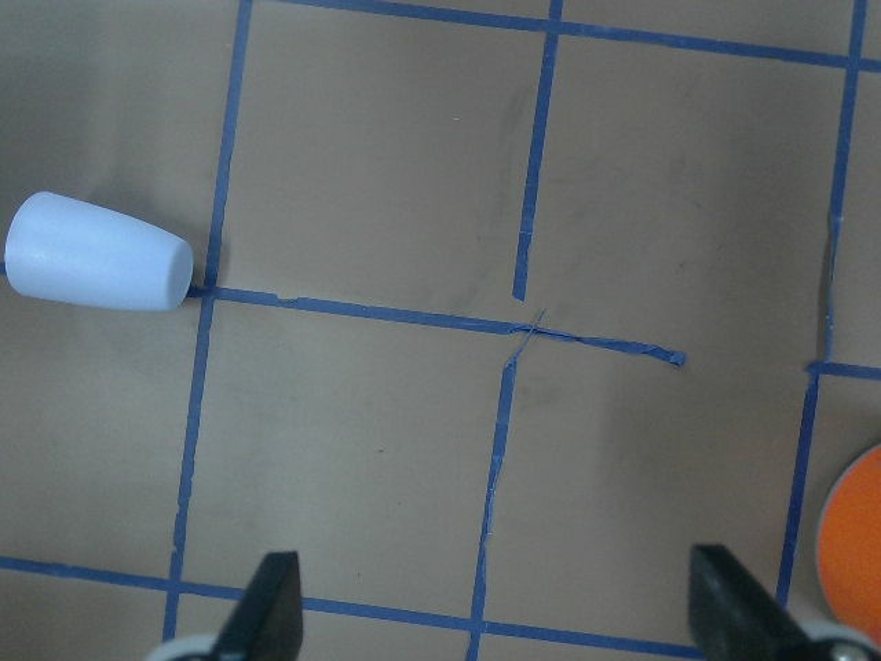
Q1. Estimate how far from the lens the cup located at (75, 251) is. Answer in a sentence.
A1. Its depth is about 43.9 centimetres.

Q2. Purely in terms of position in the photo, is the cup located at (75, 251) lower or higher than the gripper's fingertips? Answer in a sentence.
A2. In the photo, the cup located at (75, 251) appears higher than the gripper's fingertips.

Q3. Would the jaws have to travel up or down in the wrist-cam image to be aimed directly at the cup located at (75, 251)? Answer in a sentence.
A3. The answer is up.

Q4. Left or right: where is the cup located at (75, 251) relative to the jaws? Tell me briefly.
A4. My answer: left.

